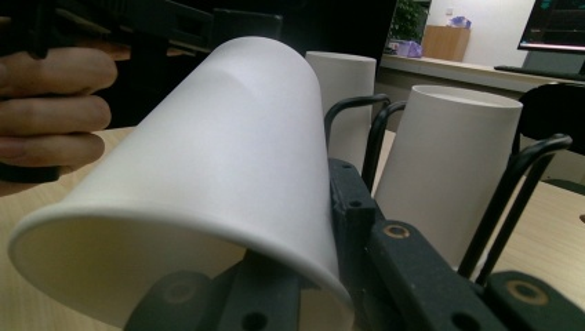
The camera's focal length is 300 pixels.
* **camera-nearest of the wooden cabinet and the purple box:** The purple box.
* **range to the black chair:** 79 cm.
